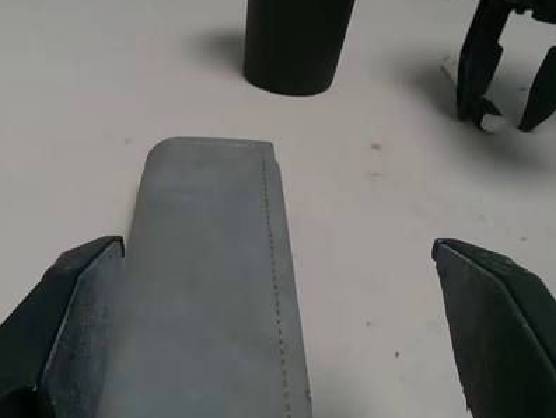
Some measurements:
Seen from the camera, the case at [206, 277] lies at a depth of 17 centimeters.
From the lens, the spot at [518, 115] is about 37 centimeters away.
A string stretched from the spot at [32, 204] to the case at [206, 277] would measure 10 centimeters.
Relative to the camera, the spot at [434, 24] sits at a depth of 52 centimeters.
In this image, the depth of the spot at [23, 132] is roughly 27 centimeters.
